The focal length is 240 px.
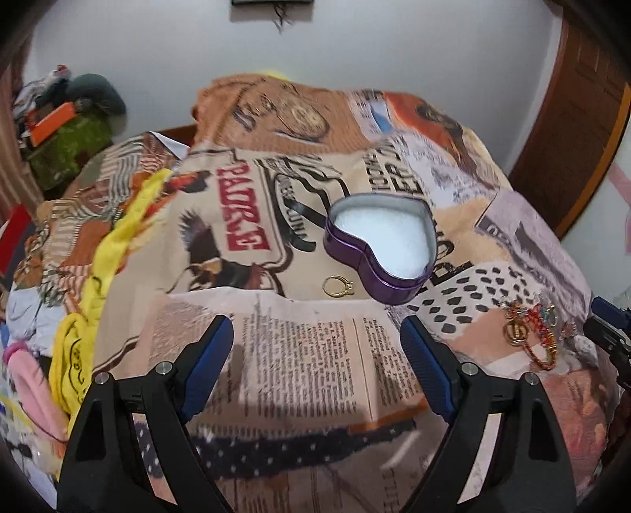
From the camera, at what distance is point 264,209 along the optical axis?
0.232 m

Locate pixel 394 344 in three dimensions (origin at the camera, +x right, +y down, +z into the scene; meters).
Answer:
(0.057, 0.066, 0.163)

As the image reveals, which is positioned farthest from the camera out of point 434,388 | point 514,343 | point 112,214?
point 112,214

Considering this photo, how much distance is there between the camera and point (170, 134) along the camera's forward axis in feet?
2.124

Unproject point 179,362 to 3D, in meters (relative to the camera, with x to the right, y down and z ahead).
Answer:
(-0.051, 0.041, 0.074)

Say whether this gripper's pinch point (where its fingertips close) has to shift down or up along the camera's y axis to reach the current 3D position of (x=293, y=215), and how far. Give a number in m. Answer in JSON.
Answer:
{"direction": "up", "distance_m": 0.071}

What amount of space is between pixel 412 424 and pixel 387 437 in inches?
0.66

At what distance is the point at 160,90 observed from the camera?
911 millimetres

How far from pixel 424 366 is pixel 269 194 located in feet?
0.701

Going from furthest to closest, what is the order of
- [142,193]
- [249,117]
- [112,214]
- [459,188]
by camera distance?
1. [112,214]
2. [249,117]
3. [142,193]
4. [459,188]

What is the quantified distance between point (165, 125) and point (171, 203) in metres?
1.360

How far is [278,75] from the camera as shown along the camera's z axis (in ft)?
3.381

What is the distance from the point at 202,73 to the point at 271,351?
1409mm

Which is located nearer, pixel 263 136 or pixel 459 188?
pixel 459 188

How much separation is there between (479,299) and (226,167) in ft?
0.927

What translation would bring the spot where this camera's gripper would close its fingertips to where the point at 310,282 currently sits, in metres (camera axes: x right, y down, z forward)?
(-0.004, -0.012, 0.063)

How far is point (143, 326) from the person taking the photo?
151mm

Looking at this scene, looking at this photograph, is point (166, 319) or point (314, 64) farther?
point (314, 64)

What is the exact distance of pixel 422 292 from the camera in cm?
19.3

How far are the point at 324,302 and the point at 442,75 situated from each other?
1.634m

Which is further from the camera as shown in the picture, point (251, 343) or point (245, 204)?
point (245, 204)

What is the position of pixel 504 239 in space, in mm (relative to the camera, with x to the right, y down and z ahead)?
(204, -16, 205)

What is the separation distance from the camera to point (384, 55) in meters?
0.972

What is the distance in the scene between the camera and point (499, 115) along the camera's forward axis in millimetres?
1236

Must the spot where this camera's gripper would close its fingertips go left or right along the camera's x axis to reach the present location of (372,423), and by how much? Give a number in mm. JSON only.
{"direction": "right", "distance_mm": 34}

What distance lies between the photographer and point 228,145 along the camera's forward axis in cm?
38.4

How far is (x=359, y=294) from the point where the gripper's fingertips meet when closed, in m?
0.071
